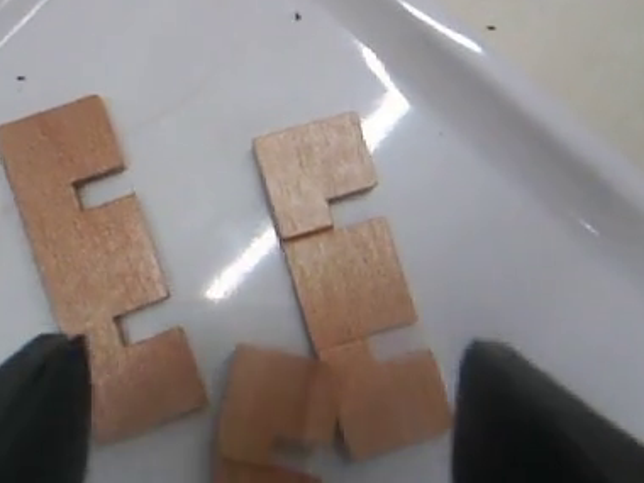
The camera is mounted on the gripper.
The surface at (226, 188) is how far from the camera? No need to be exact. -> 19 centimeters
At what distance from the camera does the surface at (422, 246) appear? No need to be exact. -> 20 centimeters
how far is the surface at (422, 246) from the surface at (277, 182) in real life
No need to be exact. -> 4 centimeters
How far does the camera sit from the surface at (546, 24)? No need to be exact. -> 20 centimeters
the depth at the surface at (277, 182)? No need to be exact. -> 19 centimeters
